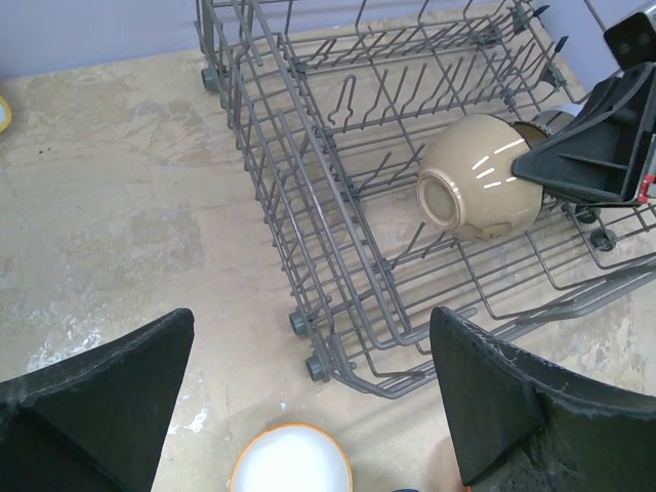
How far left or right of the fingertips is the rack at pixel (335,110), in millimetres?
right: 14

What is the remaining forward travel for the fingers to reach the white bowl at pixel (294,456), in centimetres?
3.4

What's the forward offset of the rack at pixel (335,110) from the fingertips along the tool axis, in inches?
16.7

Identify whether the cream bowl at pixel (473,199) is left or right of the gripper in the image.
right

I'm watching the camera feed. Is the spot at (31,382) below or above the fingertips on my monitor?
below

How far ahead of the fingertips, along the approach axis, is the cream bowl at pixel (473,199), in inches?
6.0

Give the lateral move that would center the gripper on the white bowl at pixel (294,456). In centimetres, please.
left: 3.1

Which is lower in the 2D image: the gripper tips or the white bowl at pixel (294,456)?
the white bowl at pixel (294,456)

